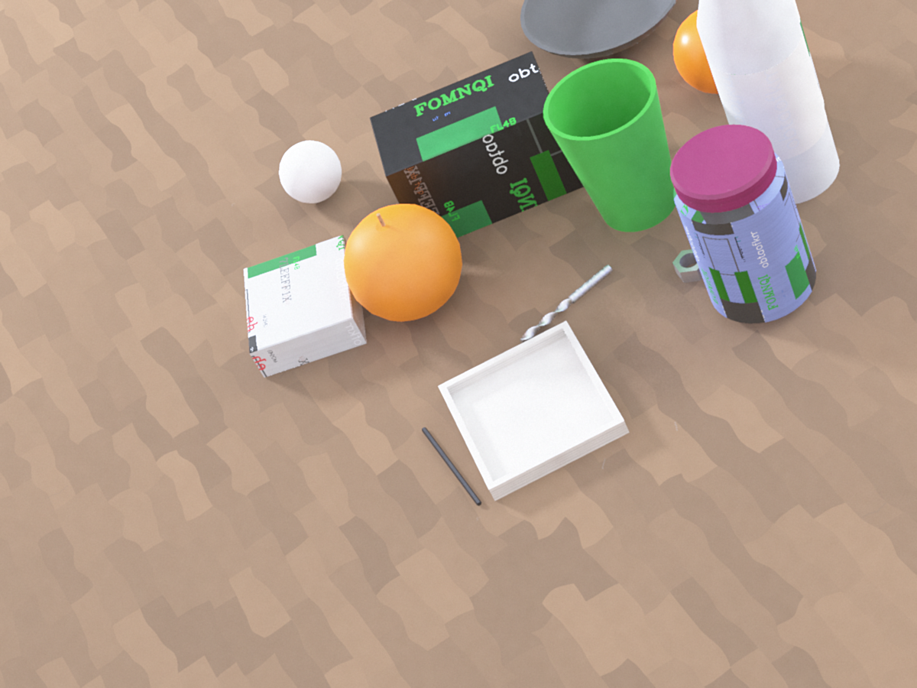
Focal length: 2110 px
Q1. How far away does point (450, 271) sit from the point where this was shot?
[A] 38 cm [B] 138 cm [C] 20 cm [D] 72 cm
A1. B

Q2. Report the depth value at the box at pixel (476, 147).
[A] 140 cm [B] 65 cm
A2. A

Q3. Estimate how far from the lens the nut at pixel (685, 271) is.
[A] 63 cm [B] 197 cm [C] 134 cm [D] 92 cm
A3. C

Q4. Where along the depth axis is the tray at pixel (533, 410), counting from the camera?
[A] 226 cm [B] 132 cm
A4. B

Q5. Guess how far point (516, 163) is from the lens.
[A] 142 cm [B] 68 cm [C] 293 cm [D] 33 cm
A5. A

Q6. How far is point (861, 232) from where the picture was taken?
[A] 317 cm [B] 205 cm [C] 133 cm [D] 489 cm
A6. C

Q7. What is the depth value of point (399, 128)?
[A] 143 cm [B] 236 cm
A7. A

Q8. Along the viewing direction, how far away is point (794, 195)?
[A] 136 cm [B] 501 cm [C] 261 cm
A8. A

